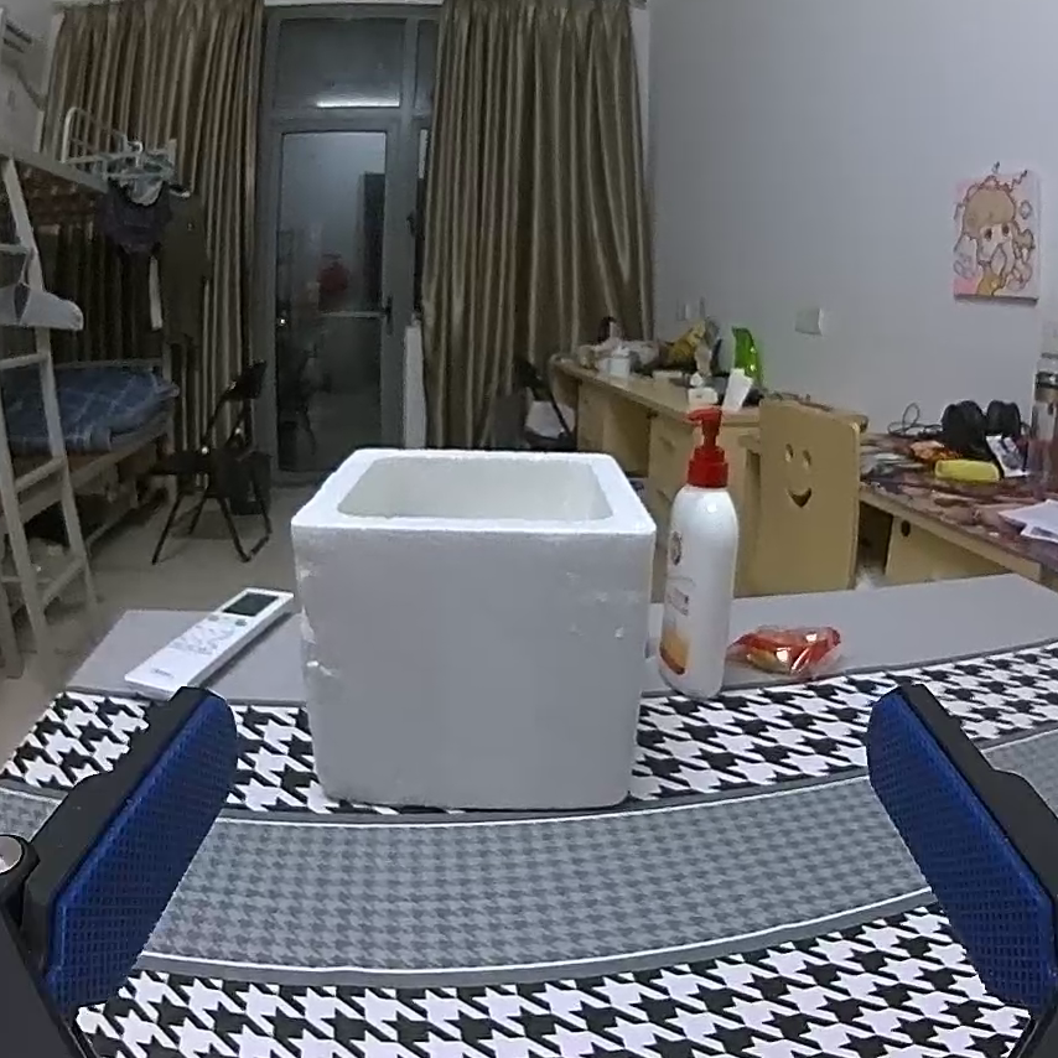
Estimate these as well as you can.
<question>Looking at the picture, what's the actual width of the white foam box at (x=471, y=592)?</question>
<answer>7 in</answer>
